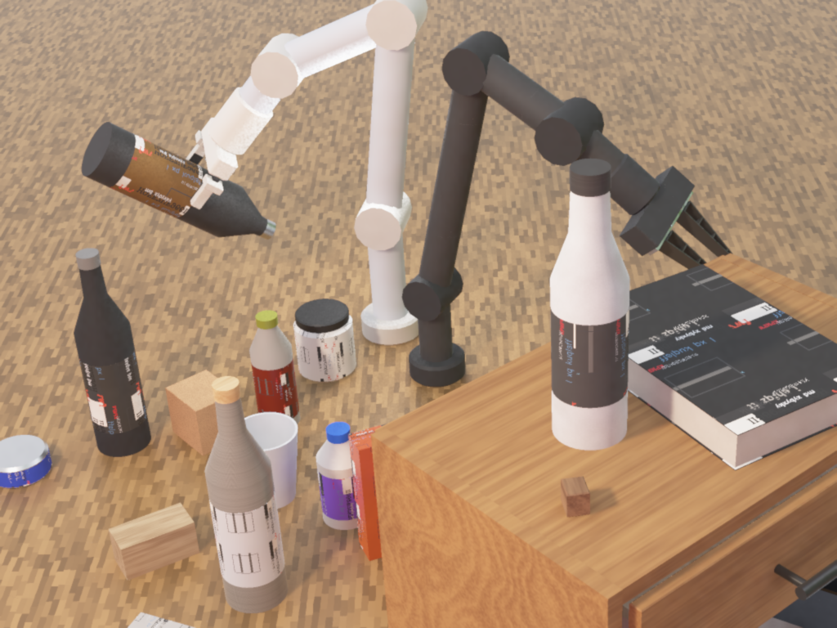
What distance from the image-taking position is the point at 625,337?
109.0cm

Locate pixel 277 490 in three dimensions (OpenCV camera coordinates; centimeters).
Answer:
(-18.2, 22.8, 184.4)

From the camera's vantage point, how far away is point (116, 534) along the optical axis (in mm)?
1758

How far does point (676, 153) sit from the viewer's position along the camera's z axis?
275.0cm

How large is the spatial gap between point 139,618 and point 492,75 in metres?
0.783

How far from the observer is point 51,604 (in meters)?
1.726

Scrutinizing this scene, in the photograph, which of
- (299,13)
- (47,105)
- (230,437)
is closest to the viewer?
(230,437)

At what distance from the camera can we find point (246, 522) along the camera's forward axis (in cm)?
162.3

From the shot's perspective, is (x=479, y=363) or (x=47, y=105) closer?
(x=479, y=363)

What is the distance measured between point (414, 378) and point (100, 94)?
1.437m

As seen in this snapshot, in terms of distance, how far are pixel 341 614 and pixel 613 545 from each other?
721mm

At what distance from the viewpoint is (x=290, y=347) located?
197.5 cm

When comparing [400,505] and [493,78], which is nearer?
[400,505]

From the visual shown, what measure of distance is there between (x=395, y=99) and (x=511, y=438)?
95.7cm

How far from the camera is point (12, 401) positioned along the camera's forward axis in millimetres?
2125

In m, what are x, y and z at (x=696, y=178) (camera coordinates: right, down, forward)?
(0.516, -0.251, 2.648)

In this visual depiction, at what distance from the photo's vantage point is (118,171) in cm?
207.9
